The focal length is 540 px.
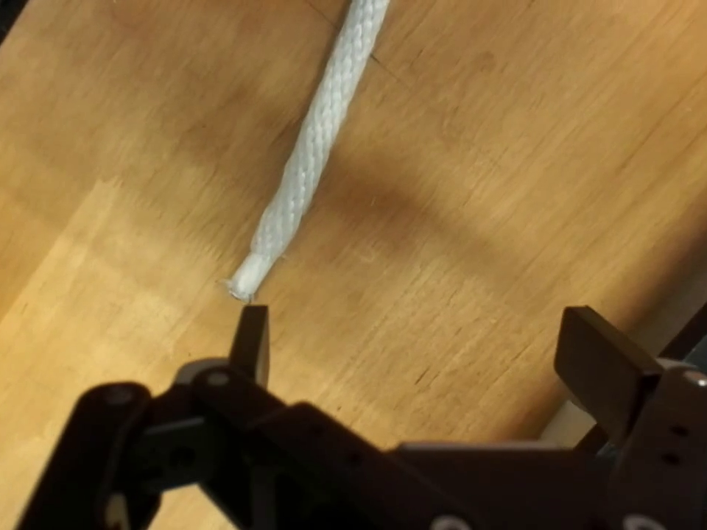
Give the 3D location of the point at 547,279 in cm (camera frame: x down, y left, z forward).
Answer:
(0.7, -10.0, 28.7)

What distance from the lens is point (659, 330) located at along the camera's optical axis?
29.5 cm

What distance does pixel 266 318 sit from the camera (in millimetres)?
146

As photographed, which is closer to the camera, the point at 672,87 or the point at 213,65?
the point at 213,65

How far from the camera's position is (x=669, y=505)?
75mm

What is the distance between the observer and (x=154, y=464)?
0.108 m

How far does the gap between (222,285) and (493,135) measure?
0.501ft

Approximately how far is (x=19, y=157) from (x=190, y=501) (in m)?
0.203

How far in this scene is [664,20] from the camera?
26.2cm

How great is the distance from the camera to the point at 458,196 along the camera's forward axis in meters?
0.272

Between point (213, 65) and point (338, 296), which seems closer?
point (213, 65)

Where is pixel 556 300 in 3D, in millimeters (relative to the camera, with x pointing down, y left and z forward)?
(19, -106, 291)

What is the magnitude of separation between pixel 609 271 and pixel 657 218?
35mm

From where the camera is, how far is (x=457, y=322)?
11.35 inches

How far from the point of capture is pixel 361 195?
10.52 inches

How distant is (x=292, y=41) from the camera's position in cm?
24.7

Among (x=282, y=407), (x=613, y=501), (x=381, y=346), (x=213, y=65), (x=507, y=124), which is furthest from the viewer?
(x=381, y=346)

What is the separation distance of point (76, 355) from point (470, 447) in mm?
240

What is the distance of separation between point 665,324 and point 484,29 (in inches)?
6.99

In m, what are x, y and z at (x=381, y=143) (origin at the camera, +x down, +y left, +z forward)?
(-0.058, -0.013, 0.262)

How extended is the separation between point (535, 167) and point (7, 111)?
25.2cm

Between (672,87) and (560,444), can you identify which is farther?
(560,444)

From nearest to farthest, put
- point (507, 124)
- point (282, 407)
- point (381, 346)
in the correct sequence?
point (282, 407), point (507, 124), point (381, 346)
